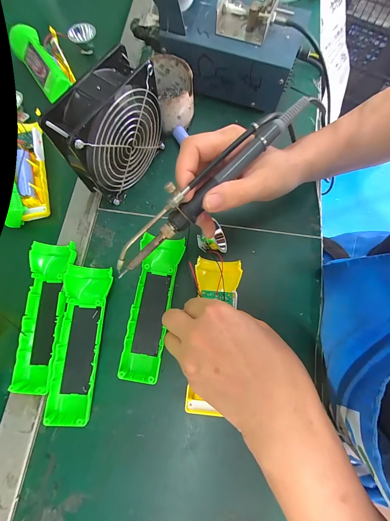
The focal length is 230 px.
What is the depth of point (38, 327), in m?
0.25
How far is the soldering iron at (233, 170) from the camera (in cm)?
18.9
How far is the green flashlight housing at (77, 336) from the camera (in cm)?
25.5
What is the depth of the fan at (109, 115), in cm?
26.6
